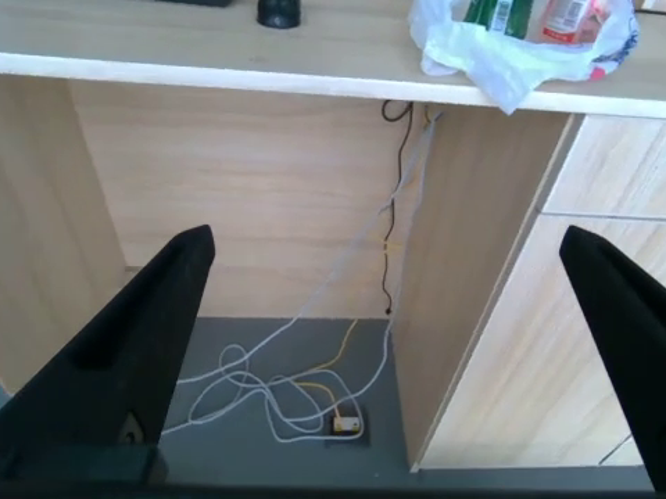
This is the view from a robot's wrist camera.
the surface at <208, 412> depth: 111.8 cm.
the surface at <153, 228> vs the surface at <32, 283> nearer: The surface at <32, 283>.
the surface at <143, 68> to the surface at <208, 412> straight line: 91.6 cm.
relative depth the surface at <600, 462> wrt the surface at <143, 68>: 65.5 cm.
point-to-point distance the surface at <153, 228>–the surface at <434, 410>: 75.0 cm.
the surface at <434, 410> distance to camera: 88.1 cm.
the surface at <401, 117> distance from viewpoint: 91.0 cm.
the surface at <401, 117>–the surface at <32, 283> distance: 73.4 cm.
